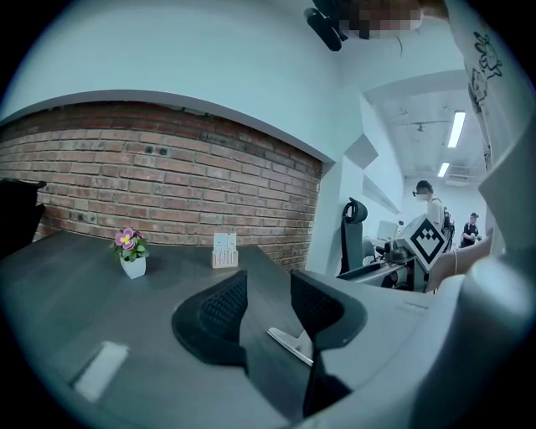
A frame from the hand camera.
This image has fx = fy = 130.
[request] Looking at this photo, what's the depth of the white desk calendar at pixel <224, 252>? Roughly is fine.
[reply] around 470 mm
